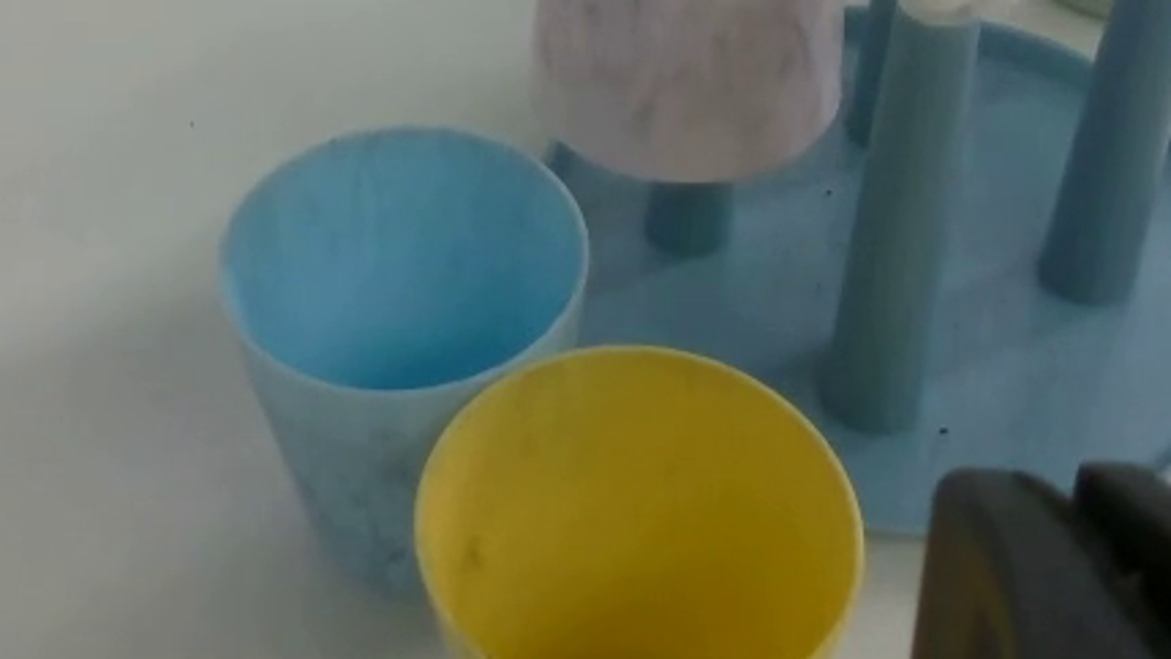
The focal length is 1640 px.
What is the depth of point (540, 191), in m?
0.355
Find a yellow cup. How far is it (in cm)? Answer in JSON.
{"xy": [641, 526], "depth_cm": 34.4}
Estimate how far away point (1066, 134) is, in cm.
47.2
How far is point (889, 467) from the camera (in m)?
0.396
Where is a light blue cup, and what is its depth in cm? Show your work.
Location: (404, 262)
Edge pixels: (287, 463), (492, 139)
Size in the image = sqrt((492 - 287)**2 + (463 - 139)**2) = 383 px
Real size ~ 8.4 cm
Depth = focal length * real size / size in the image = 1640 * 8.4 / 383 = 36.0 cm
